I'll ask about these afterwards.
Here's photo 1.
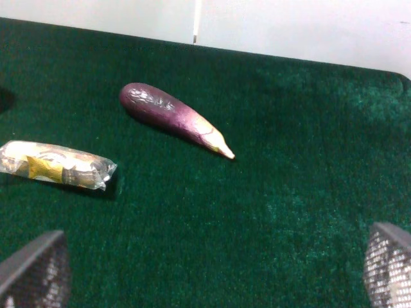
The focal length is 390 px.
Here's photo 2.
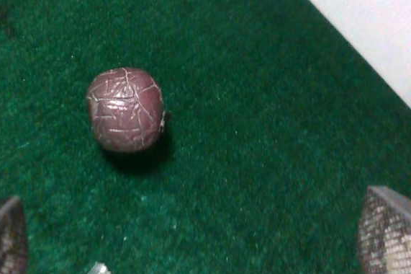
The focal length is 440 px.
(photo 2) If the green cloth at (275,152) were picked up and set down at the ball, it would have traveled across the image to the left.
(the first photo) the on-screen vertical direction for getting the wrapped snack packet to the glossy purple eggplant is up
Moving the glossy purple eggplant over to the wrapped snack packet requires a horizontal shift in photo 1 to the left.
